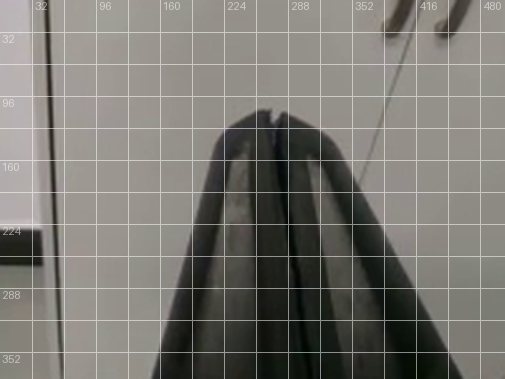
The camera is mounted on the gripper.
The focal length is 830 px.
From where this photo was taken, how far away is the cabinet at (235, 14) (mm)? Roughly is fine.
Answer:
597 mm.
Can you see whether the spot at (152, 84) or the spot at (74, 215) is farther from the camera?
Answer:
The spot at (74, 215).
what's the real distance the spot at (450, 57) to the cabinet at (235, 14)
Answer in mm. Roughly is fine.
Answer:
183 mm.
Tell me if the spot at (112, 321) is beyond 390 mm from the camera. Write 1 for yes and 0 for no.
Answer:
1
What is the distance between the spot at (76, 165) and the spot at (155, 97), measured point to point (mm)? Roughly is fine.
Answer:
96 mm.
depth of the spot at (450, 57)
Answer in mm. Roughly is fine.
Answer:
664 mm.
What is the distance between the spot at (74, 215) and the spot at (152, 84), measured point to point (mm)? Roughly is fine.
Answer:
164 mm.
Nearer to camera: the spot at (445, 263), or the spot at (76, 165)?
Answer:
The spot at (76, 165).
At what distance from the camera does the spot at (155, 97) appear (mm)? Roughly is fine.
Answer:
645 mm.
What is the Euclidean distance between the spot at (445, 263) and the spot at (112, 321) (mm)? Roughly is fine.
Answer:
352 mm.
